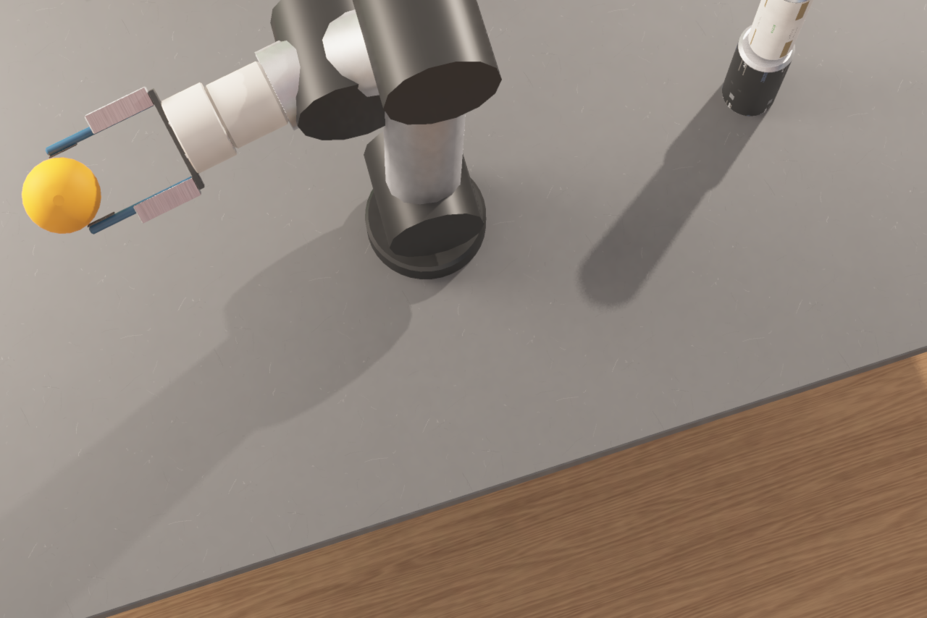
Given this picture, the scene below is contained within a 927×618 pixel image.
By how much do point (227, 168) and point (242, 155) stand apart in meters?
0.024

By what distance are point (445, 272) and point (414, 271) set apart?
1.46 inches

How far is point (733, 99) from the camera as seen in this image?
1.707m

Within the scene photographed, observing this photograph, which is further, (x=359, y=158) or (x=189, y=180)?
(x=359, y=158)

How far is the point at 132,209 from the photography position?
1.369m

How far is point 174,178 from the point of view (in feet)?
5.608

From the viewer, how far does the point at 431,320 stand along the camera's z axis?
1.648 metres

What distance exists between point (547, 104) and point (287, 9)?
18.65 inches

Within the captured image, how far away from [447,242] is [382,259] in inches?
3.92

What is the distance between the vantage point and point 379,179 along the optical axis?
61.37 inches

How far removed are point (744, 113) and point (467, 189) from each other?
39.7 cm

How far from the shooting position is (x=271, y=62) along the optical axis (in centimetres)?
134.0

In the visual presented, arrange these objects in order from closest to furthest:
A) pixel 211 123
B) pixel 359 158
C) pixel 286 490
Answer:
pixel 211 123 < pixel 286 490 < pixel 359 158

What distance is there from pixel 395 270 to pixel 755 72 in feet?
1.578

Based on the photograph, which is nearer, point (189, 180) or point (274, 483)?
point (189, 180)

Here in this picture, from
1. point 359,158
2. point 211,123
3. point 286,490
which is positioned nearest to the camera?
point 211,123

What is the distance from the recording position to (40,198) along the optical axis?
1322 millimetres

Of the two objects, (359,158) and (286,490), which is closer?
(286,490)

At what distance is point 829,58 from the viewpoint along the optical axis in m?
1.756

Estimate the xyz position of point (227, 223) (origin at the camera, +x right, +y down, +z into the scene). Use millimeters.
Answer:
(-286, -103, 1689)

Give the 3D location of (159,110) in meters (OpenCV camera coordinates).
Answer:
(-0.294, -0.192, 1.350)

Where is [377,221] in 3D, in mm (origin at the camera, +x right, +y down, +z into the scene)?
(-101, -103, 1651)

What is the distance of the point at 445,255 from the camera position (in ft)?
5.370
